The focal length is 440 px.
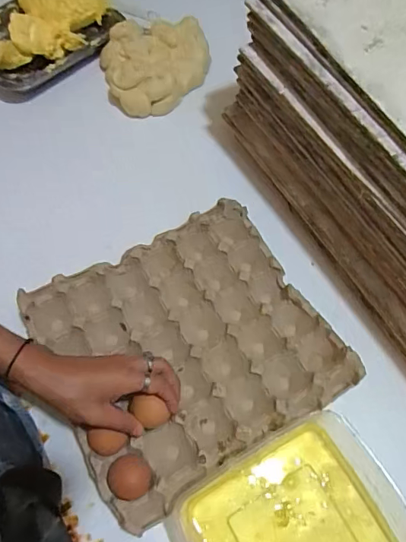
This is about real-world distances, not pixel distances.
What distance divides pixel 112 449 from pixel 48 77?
0.60 meters

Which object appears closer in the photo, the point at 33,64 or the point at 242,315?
the point at 242,315

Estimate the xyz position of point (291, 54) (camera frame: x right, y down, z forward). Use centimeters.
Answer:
(9.7, -23.8, 47.5)

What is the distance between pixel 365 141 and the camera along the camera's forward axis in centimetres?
44.1

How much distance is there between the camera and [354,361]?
50.1 centimetres

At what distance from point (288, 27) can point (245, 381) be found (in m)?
0.40

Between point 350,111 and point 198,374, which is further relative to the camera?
point 198,374

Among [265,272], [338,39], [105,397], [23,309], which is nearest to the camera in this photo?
[105,397]

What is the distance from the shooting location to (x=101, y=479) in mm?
447

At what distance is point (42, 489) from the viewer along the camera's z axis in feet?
1.34

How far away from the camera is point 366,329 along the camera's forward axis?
585 millimetres

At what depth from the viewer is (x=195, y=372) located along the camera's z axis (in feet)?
1.67

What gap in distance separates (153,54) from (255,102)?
0.25 meters

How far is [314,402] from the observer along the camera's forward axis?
1.627ft

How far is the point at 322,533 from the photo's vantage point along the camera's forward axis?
462 millimetres

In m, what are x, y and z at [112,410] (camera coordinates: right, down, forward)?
(-0.088, 0.136, 0.428)

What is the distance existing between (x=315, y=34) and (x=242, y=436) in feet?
1.41

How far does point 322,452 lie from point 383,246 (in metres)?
0.25

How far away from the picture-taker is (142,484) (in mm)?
432

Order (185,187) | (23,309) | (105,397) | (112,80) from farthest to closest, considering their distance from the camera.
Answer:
(185,187)
(112,80)
(23,309)
(105,397)

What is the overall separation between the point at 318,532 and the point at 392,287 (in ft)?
0.94

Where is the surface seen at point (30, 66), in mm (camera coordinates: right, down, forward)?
(-292, -347, 738)

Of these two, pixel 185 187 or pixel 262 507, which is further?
pixel 185 187
